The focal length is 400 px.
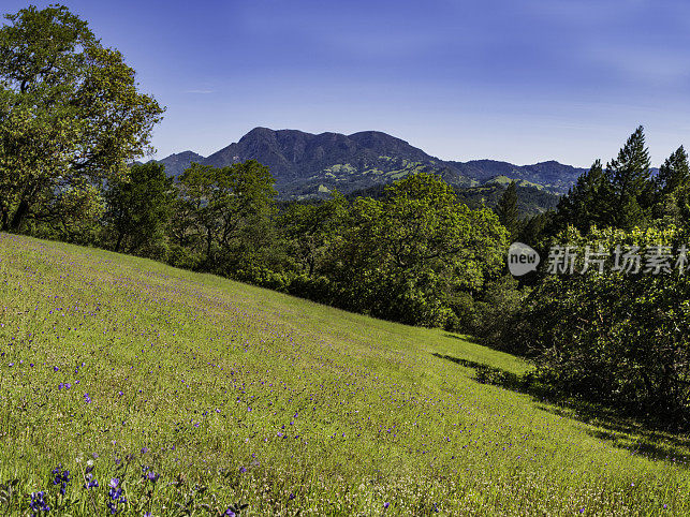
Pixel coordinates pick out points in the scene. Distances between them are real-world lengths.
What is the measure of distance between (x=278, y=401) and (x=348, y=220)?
50.8m

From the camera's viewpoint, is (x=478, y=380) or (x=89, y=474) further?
(x=478, y=380)

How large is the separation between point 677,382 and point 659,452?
246 inches

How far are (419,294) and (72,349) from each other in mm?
32147

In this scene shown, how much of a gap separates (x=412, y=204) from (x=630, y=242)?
21.5m

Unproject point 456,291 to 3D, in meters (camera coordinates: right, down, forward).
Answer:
(13.42, 3.99, 50.12)

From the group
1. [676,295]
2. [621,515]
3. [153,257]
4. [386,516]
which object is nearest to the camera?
[386,516]

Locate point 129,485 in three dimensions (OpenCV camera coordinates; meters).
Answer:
(-1.65, 1.73, 2.95)

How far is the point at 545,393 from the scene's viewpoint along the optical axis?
62.1 feet

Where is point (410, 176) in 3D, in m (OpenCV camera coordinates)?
(6.52, -8.34, 41.47)

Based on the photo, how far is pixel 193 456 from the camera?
4090mm

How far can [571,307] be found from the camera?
61.6 feet

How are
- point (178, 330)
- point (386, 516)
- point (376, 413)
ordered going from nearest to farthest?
point (386, 516) → point (376, 413) → point (178, 330)

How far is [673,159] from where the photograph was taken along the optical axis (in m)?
83.8

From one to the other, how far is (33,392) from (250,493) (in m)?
3.03

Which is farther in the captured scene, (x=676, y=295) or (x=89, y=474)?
(x=676, y=295)

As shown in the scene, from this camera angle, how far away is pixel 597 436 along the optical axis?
38.9 feet

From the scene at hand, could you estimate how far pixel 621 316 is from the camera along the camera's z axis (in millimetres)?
16470

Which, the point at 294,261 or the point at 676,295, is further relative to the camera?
the point at 294,261

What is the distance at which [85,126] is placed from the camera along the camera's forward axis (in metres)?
29.5

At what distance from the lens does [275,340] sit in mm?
13400

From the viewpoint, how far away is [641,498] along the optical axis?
19.6 feet

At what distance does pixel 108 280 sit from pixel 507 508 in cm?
1457
